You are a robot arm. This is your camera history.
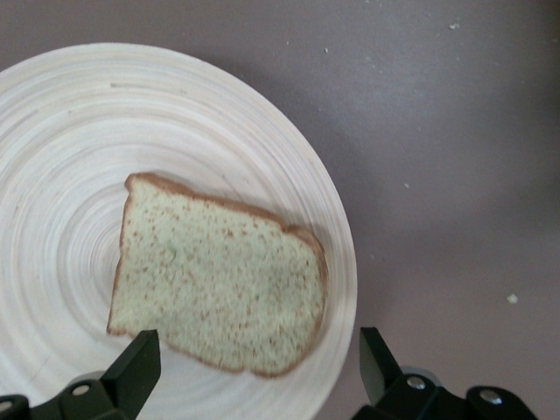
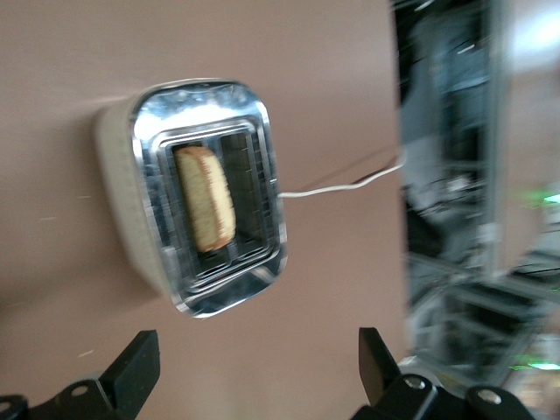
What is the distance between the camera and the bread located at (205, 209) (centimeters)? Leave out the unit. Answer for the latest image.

32.1

